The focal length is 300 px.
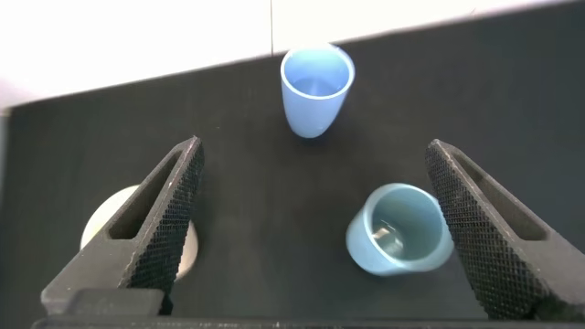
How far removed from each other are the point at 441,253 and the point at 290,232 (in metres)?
0.16

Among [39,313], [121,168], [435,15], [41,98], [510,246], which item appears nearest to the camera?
[510,246]

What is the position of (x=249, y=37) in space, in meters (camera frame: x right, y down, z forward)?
(-0.056, -0.190, 0.445)

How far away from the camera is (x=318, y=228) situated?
34.1 centimetres

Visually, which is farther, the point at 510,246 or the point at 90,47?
the point at 90,47

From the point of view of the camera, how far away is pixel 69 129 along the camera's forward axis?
0.40 metres

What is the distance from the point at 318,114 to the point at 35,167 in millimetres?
364

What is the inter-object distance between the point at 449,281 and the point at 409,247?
2.29 inches

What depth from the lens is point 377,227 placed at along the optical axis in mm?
334

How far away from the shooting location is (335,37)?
0.49 m

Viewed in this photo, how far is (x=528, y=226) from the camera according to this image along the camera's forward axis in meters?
0.08

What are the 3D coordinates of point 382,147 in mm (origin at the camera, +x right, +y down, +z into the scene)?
(125, -21, 386)

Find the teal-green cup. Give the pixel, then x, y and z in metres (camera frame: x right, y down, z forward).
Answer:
[399, 241], at (0.127, 0.088, 0.330)

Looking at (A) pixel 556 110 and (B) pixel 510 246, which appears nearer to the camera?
(B) pixel 510 246

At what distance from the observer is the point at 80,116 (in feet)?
1.34

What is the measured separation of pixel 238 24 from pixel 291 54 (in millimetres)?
143

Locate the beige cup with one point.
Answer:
(103, 216)

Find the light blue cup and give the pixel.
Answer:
(315, 90)

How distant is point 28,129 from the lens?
399 millimetres

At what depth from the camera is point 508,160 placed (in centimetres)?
38.4
